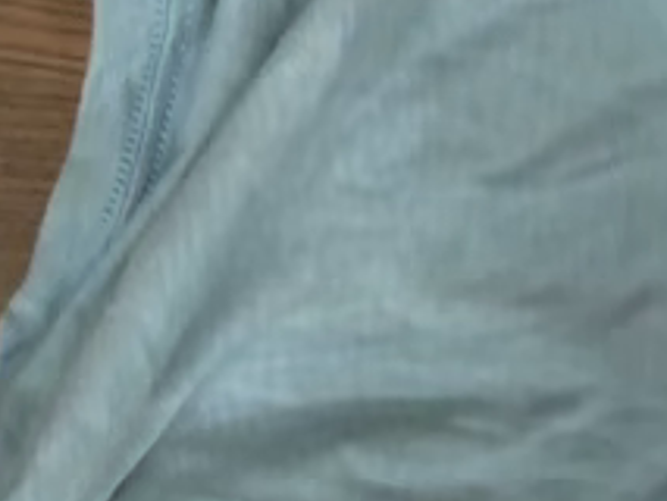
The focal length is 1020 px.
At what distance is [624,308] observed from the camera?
0.903 ft

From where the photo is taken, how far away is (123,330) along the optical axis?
9.38 inches

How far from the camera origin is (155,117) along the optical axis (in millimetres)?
232

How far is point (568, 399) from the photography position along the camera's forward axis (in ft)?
0.909

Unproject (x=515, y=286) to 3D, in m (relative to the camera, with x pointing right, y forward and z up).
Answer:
(0.048, 0.266, -0.009)

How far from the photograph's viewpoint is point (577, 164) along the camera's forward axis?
0.857 ft

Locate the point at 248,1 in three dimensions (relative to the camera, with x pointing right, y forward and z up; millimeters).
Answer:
(-19, 232, 56)

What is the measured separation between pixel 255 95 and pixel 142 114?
25mm

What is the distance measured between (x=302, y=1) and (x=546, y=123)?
0.070m

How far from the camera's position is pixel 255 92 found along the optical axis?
235mm

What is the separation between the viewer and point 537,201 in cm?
26.1

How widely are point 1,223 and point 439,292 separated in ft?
0.348

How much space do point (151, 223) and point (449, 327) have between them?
0.080m

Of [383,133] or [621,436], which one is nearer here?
[383,133]

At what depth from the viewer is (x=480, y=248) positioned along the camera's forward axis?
10.25 inches

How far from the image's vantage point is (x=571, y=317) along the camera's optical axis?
272 mm

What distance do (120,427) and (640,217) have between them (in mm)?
144

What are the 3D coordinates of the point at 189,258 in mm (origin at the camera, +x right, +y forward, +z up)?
(-33, 238, -2)

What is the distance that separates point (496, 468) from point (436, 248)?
0.211 feet

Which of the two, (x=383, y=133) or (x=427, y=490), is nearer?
(x=383, y=133)
